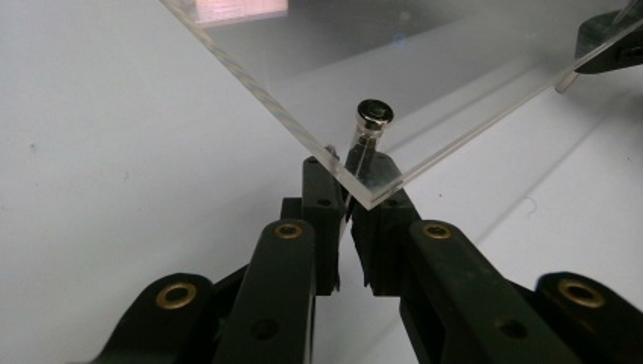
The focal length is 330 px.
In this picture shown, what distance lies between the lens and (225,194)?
12.4cm

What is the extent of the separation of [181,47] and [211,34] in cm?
1.8

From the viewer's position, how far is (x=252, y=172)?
0.433ft

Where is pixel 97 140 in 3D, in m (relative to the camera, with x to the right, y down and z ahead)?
(-0.083, -0.015, 0.122)

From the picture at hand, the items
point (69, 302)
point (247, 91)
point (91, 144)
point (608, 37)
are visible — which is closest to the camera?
point (69, 302)

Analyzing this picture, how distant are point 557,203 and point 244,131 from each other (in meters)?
0.161

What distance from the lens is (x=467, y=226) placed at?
146 mm

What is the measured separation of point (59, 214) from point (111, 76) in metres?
0.064

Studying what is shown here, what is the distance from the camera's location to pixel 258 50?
0.165 metres

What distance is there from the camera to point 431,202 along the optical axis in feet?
0.483

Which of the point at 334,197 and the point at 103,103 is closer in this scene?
the point at 334,197

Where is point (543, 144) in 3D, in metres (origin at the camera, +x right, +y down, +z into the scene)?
(0.132, -0.022, 0.192)

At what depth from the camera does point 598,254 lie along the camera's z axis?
15.9cm

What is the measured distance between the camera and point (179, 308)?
0.056 m

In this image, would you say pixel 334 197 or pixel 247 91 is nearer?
pixel 334 197

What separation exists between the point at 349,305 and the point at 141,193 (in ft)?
0.274

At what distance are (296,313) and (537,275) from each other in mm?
136

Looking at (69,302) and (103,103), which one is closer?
(69,302)

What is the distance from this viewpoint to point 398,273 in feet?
0.263

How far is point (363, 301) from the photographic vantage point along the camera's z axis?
0.117 meters

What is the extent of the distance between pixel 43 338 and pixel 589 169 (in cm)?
26.1

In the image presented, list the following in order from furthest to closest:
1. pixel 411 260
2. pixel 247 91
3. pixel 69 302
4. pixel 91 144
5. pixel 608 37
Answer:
pixel 608 37
pixel 247 91
pixel 91 144
pixel 69 302
pixel 411 260

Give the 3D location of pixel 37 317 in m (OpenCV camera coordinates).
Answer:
(-0.079, 0.038, 0.091)
